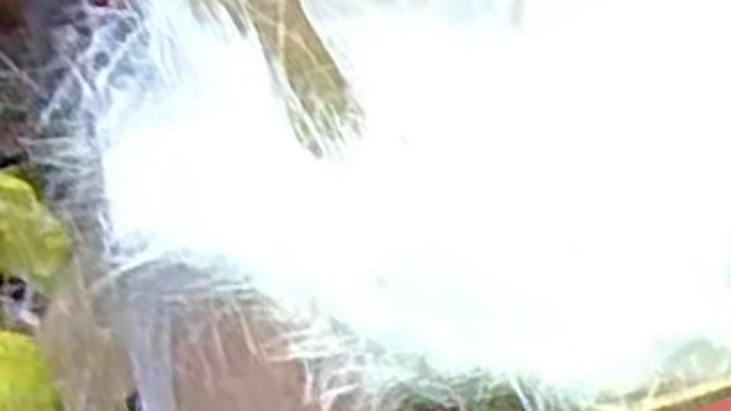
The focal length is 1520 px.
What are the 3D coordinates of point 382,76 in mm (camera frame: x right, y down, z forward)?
(8, -58, 689)

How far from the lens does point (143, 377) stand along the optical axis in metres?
0.573

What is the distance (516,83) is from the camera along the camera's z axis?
73.4 centimetres

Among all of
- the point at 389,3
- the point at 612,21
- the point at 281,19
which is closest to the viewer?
the point at 281,19

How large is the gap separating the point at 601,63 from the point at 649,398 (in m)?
0.301

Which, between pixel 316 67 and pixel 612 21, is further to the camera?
pixel 612 21

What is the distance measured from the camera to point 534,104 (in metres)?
0.746

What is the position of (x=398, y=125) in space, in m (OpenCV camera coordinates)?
(0.016, -0.038, 0.713)

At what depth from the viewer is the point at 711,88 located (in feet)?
2.596

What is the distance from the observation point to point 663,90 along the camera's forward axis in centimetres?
77.8

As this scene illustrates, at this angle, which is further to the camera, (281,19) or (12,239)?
(12,239)

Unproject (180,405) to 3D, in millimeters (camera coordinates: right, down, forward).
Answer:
(-69, 75, 577)

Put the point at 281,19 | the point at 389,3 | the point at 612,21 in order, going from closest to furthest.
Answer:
the point at 281,19, the point at 389,3, the point at 612,21

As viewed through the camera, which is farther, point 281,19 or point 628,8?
point 628,8

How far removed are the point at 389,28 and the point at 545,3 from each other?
90 mm

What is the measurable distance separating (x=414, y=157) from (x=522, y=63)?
6.9 cm

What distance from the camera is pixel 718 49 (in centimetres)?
78.9

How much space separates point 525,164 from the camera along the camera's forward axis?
2.498 feet

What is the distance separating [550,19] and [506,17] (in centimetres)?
2.8

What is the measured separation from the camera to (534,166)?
76.5cm

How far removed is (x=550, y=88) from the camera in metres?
0.748

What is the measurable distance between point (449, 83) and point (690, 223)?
18.2 centimetres

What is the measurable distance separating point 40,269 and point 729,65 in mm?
371
